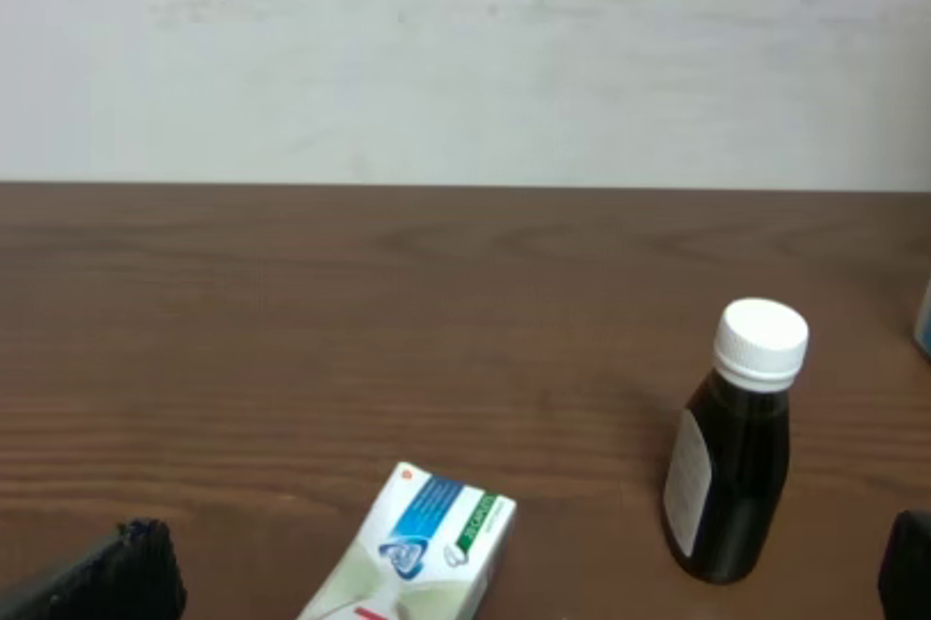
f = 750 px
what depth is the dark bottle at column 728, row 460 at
0.268 metres
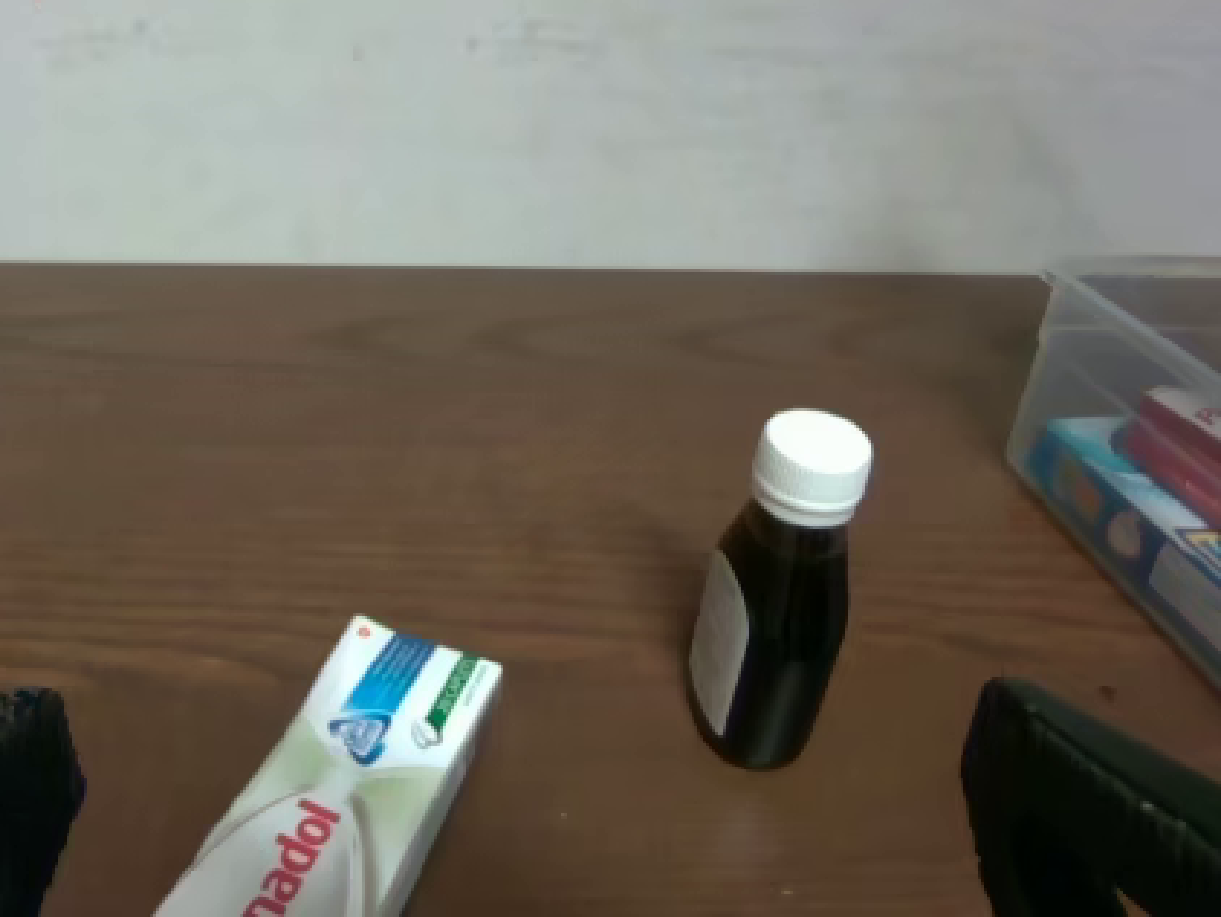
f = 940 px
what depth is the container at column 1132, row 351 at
0.354 metres
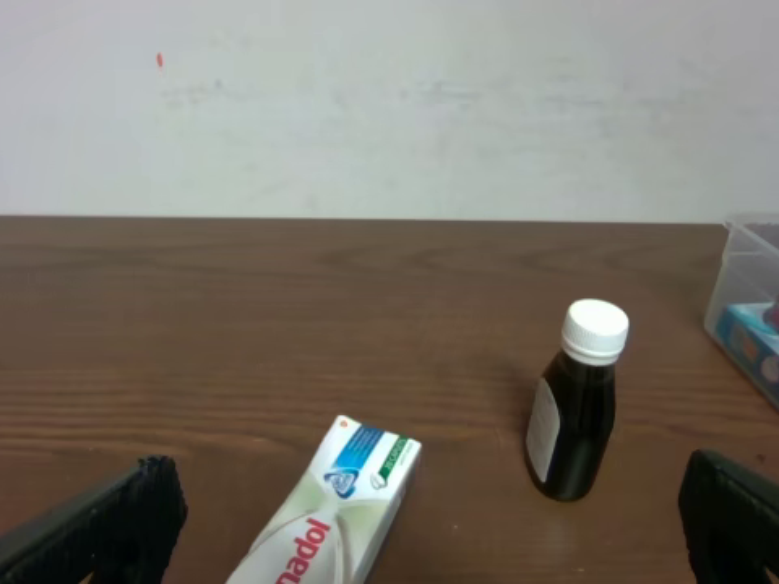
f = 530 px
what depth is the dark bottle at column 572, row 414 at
0.266 metres
